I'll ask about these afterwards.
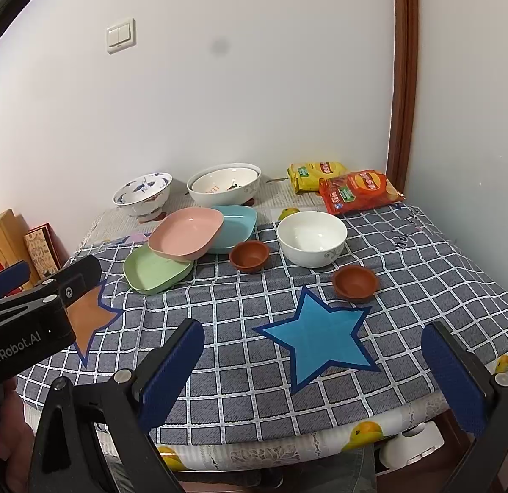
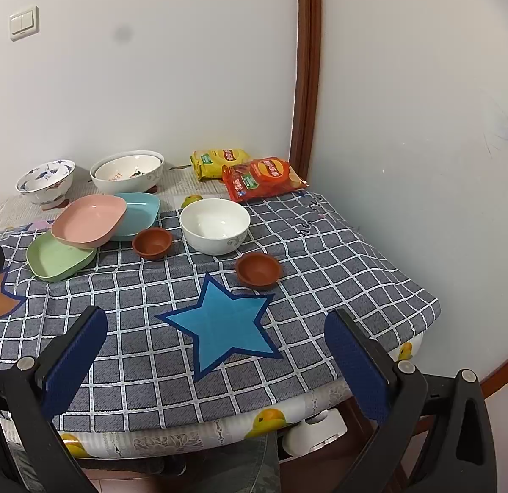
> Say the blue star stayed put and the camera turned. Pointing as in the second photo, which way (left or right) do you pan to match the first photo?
left
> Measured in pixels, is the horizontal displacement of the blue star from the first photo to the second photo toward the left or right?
left
